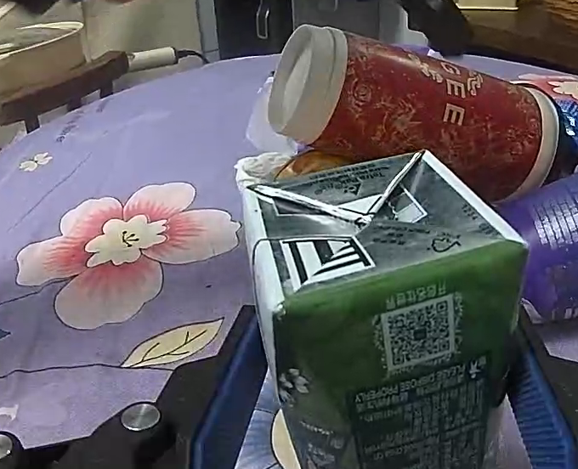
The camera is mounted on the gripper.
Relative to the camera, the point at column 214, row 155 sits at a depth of 45 cm.
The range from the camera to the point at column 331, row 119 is 26 cm.
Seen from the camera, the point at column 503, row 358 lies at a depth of 10 cm.
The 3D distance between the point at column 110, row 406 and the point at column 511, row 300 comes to 21 cm.
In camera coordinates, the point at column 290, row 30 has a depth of 105 cm.
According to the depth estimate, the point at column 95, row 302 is 31 cm from the camera.
